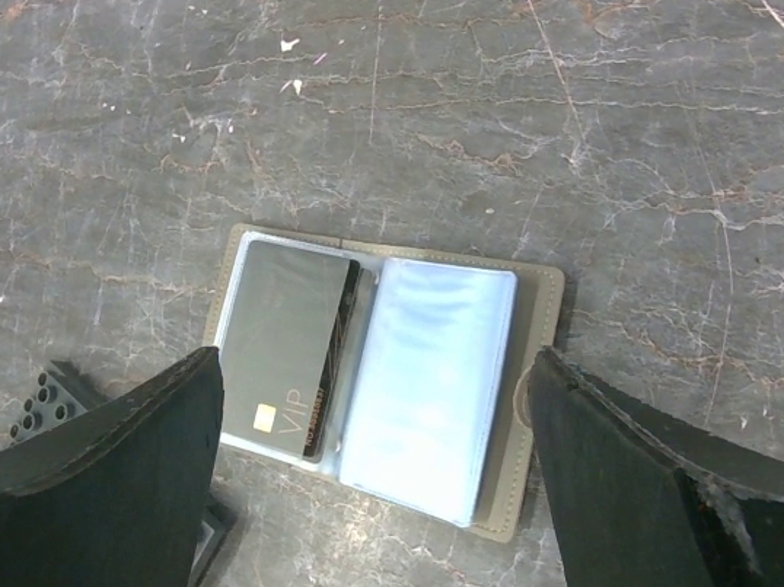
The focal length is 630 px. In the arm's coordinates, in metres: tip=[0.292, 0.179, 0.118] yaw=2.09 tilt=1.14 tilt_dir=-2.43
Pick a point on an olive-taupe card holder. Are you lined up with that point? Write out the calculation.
Olive-taupe card holder: pixel (541, 278)
Where the gripper would land, going straight down: (472, 383)
Error right in the picture ≈ 0.024 m
Error up in the picture ≈ 0.042 m
Picture right, in the arm's axes = (cos(yaw), sin(yaw)) = (cos(2.09), sin(2.09)) = (-0.496, 0.868)
Picture up, in the arm's axes = (-sin(yaw), cos(yaw)) = (-0.868, -0.496)
Move = error right · picture right + error up · picture up = 0.024 · (-0.496, 0.868) + 0.042 · (-0.868, -0.496) = (-0.048, 0.000) m
Goal = tip + move = (0.292, 0.179) + (-0.048, 0.000) = (0.244, 0.179) m
Length of the move = √((-0.048)² + 0.000²) = 0.048 m
Lined up (within 0.02 m)? 0.048 ≥ 0.02, so no
